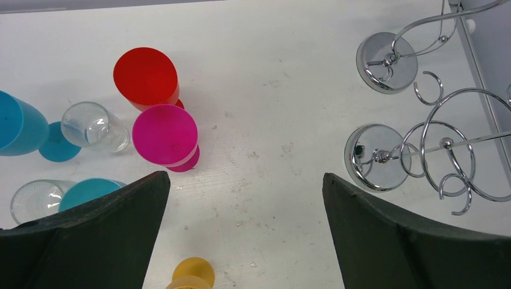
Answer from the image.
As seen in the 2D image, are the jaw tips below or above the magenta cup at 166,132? Below
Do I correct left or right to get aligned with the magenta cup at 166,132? Left
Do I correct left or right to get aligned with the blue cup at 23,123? Left
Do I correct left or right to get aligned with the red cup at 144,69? Left
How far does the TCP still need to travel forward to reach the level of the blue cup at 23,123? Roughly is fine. 14 centimetres
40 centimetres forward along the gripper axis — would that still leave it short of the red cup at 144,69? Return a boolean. False
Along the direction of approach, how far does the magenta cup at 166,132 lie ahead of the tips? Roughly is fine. 15 centimetres
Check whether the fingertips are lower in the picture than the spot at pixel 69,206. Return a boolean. False
